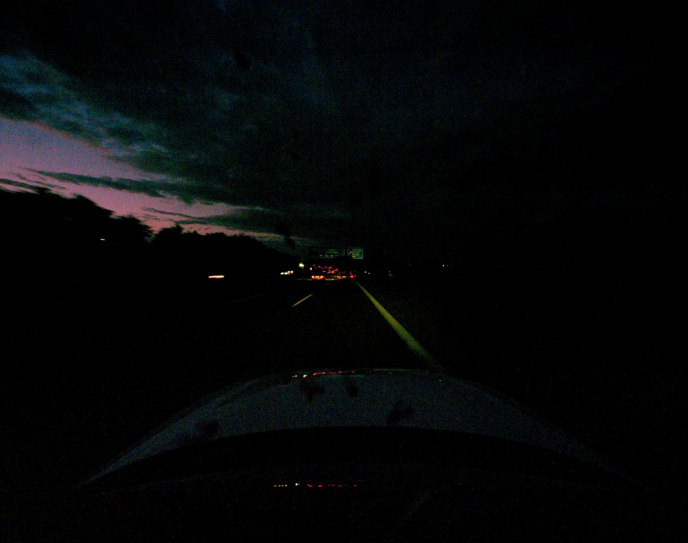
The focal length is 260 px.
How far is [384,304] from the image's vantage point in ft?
38.7

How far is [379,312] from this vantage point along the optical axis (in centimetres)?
955

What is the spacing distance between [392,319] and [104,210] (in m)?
47.2

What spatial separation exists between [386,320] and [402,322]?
577 mm

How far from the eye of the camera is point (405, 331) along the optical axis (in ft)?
21.3

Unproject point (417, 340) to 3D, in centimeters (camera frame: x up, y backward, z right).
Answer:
(-153, -570, 152)

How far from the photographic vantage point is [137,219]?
141 ft

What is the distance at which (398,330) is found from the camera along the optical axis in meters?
6.62

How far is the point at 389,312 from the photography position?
957 centimetres

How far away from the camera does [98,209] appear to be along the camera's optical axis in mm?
36089

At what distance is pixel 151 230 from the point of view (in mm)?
44352

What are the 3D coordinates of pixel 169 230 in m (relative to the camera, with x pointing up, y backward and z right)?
(8.88, -57.79, -40.22)

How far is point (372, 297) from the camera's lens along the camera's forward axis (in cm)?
1518

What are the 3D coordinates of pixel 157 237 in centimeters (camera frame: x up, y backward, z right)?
(712, -5650, -4203)
